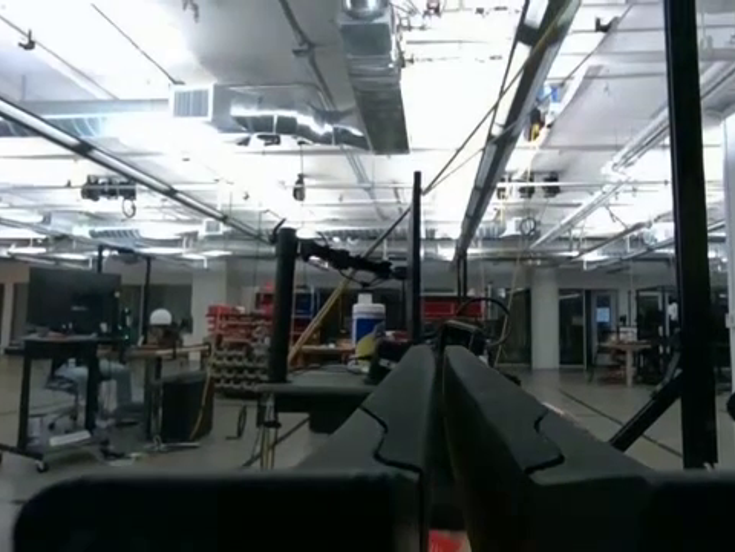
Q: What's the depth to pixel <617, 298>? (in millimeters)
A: 4479
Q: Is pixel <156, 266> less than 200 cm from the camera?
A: No
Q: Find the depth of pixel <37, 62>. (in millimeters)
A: 3156
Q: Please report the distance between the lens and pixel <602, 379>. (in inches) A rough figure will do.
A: 167
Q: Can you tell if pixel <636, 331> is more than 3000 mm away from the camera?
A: Yes
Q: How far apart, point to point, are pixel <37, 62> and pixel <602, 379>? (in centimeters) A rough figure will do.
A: 481
